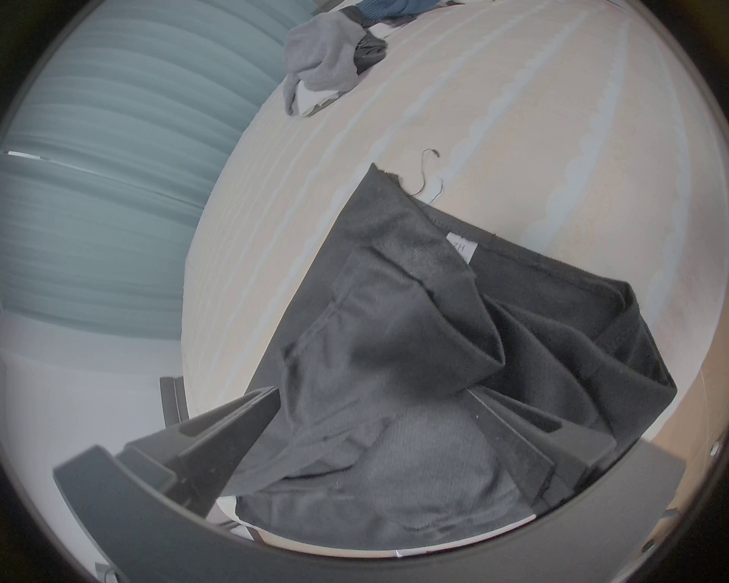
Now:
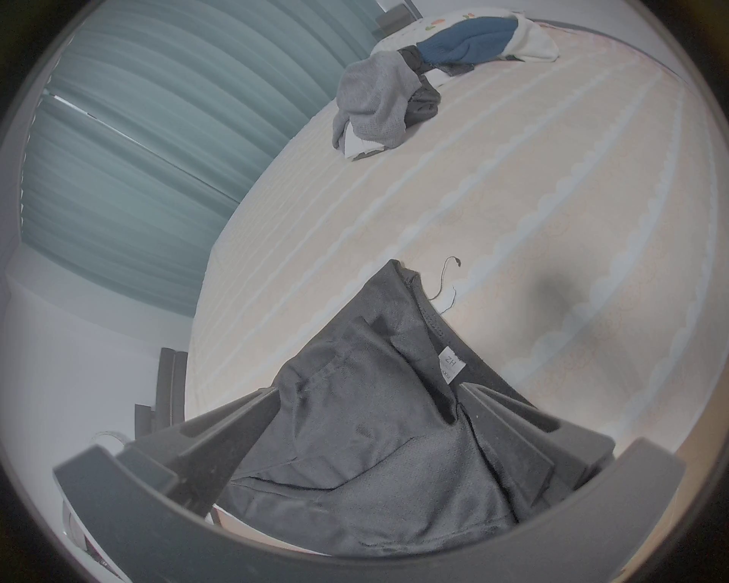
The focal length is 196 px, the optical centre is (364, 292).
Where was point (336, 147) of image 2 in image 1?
[290, 113]
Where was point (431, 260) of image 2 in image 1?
[407, 161]
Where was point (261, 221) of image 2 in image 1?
[227, 209]
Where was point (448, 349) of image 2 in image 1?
[451, 234]
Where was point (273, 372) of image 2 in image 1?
[261, 350]
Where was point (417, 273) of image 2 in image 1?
[396, 176]
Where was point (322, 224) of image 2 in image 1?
[286, 179]
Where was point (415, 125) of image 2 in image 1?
[366, 70]
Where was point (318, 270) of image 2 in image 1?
[288, 220]
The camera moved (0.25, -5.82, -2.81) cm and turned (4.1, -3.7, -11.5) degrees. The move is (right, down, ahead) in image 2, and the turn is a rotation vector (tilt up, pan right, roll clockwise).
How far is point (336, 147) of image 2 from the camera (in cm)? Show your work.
In image 1: (290, 113)
Lens distortion: too large to triangulate
Depth by eye ≈ 38.6 cm
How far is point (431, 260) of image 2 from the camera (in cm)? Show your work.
In image 1: (407, 161)
Lens distortion: too large to triangulate
Depth by eye ≈ 17.3 cm
